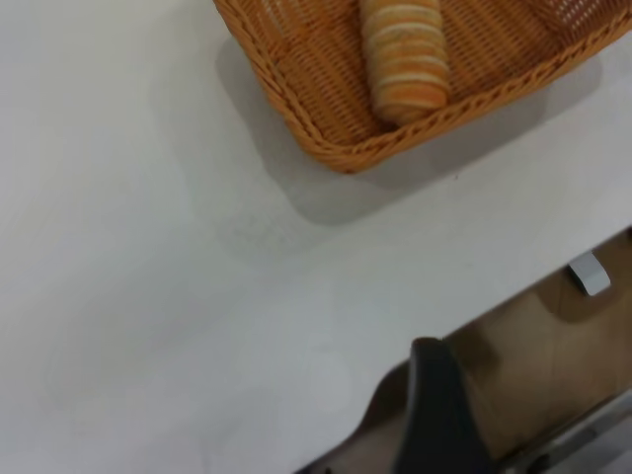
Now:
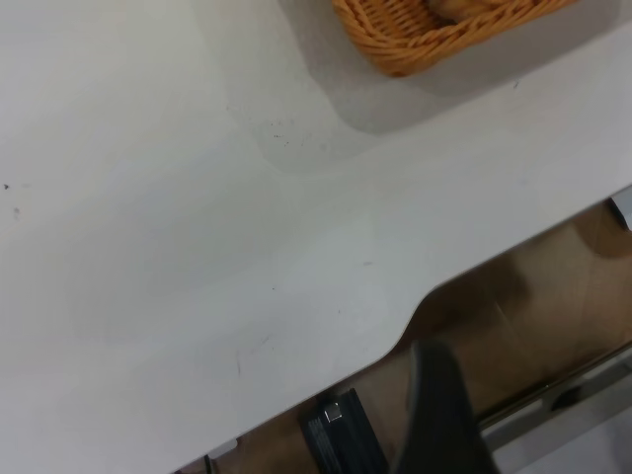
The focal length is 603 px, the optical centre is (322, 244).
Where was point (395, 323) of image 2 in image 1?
[357, 406]
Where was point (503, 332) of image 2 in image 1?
[476, 401]
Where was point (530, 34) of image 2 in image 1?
[466, 131]
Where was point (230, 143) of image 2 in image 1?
[195, 240]
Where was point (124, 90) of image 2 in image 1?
[93, 195]
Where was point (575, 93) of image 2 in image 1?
[509, 182]
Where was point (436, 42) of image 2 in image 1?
[378, 148]
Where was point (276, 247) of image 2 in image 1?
[240, 337]
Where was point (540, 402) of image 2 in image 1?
[513, 470]
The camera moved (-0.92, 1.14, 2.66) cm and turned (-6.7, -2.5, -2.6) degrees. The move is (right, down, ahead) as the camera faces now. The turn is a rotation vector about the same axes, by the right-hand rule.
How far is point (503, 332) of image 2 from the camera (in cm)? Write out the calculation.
Match in image 1: (476, 401)
Lens distortion: small
Without the rotation = (476, 401) rotated by (6.7, 2.5, 2.6) degrees = (495, 336)
Shift in x = 495 − 503 = -8 px, too small to triangulate
Estimated depth ≈ 130.8 cm
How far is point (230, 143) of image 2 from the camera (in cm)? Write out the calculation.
Match in image 1: (195, 240)
Lens distortion: small
Without the rotation = (195, 240) rotated by (6.7, 2.5, 2.6) degrees = (223, 164)
Shift in y = 164 − 143 = 21 px
Pixels from centre = 164 − 244 = -80 px
Depth = (focal length × move down − pixels from centre × move ahead) ÷ shift = (603 × 1.14 − (-80) × 2.66) ÷ 21 = (687.42 − (-212.8)) ÷ 21 = 900.22 ÷ 21 = 42.9 cm
